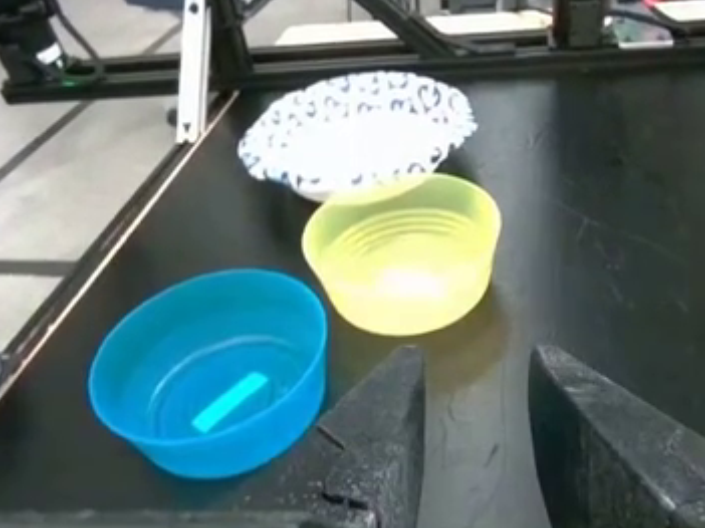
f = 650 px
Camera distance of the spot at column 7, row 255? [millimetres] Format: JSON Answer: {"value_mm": 2441}
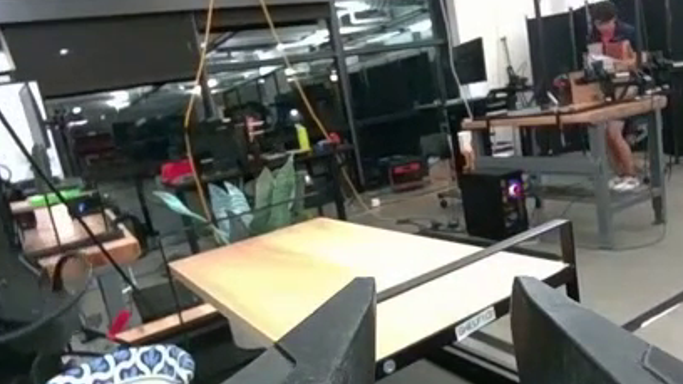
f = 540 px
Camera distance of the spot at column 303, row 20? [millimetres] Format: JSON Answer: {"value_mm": 4809}
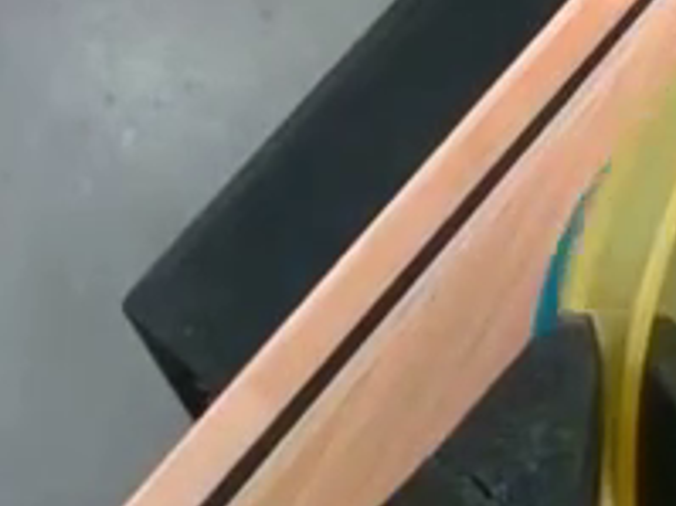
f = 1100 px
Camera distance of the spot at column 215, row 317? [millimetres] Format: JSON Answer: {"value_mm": 795}
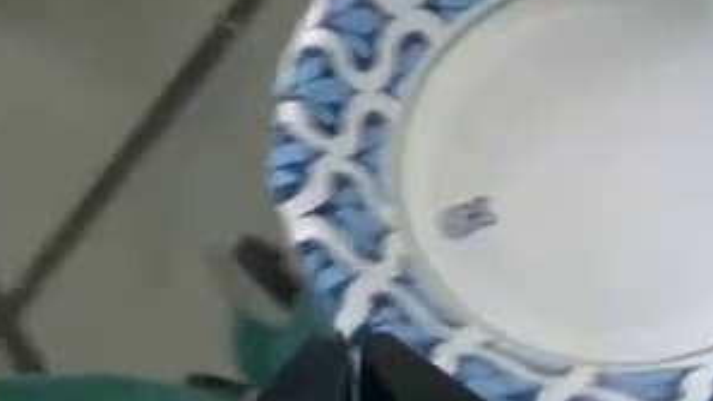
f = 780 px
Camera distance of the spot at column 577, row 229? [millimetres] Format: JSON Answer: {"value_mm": 255}
